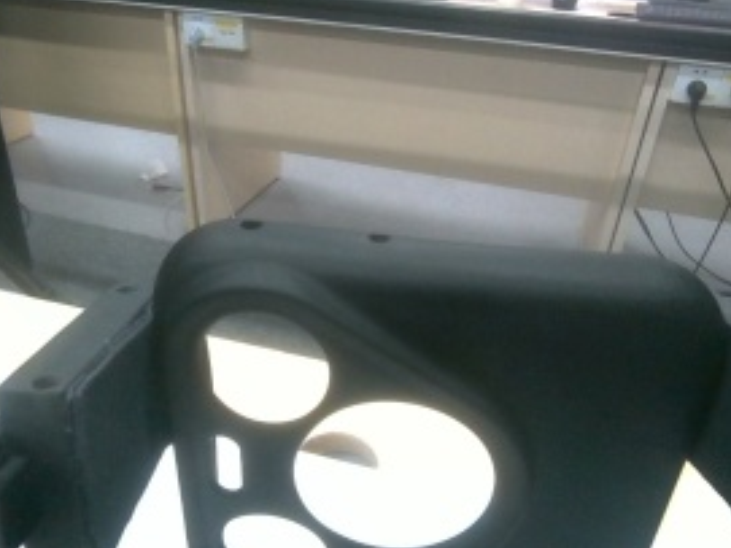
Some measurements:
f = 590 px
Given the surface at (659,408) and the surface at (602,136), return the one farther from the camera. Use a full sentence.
Between the surface at (602,136) and the surface at (659,408), the one that lies farther from the camera is the surface at (602,136).

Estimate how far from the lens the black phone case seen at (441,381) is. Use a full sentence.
In this image, the depth of the black phone case seen at (441,381) is roughly 0.3 ft.

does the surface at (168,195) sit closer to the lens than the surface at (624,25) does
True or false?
false

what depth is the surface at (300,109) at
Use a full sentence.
The z-distance from the camera to the surface at (300,109) is 5.1 ft.

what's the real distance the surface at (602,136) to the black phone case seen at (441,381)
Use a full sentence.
The direct distance between the surface at (602,136) and the black phone case seen at (441,381) works out to 4.8 ft.

